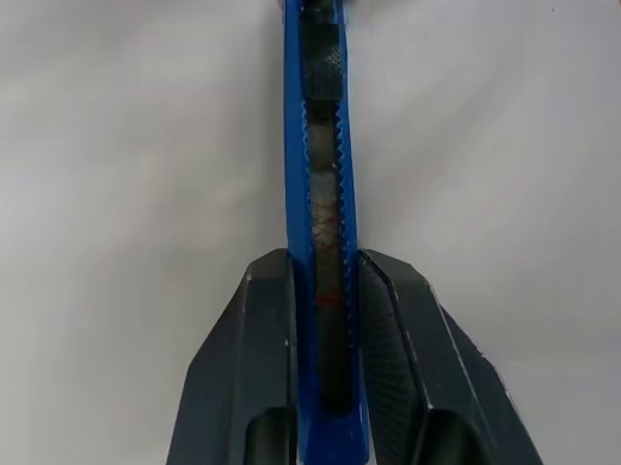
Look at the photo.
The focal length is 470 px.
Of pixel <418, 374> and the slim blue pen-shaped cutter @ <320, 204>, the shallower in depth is pixel <418, 374>.
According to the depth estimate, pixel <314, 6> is 4.3 inches from the camera.
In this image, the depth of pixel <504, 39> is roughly 4.8 inches.
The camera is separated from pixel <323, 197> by 3.8 inches.
